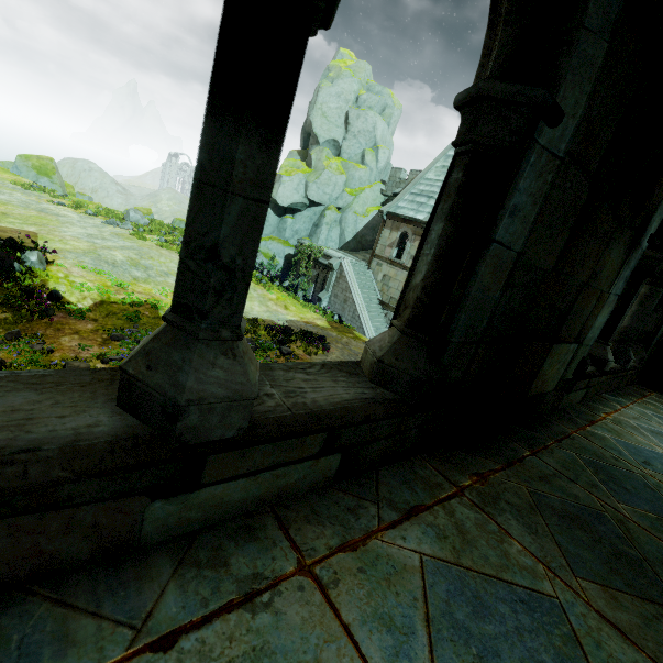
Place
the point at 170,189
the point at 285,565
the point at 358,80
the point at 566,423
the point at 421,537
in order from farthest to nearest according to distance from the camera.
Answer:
1. the point at 170,189
2. the point at 358,80
3. the point at 566,423
4. the point at 421,537
5. the point at 285,565

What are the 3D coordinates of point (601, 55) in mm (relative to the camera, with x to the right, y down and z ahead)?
(986, -1007, 1262)

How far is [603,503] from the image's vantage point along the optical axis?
74.6 inches

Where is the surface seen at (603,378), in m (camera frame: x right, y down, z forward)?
(2.96, 0.51, 3.80)

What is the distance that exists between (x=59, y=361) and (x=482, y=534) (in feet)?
40.3

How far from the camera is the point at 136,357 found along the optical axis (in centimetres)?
87

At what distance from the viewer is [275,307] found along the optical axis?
21589 mm

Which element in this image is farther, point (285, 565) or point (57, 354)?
point (57, 354)

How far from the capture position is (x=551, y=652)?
3.40 ft

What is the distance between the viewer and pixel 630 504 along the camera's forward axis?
1970 millimetres

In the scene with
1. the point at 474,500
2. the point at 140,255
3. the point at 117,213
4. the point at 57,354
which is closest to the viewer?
the point at 474,500

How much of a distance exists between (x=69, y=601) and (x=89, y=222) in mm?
27595

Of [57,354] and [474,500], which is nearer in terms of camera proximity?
[474,500]

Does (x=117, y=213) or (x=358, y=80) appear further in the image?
(x=358, y=80)

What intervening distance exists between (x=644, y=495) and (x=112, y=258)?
20331 mm

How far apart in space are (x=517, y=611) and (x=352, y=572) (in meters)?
0.55

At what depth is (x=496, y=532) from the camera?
144 centimetres

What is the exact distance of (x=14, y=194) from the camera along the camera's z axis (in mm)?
24027

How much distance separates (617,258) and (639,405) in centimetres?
290

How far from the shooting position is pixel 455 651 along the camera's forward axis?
961 mm

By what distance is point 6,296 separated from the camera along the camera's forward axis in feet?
37.7

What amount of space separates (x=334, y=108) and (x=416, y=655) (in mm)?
35800

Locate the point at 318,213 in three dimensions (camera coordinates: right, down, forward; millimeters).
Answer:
(-1115, -9994, 29689)
